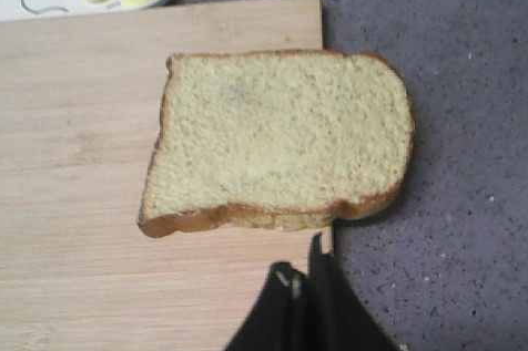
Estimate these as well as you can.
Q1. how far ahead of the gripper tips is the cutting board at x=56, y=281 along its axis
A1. 5.6 inches

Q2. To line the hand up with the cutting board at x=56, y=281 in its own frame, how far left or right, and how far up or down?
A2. Left: 5.0 inches / down: 3.6 inches

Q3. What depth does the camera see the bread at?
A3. 11.5 inches

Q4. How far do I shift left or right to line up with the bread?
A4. Left: 0.4 inches

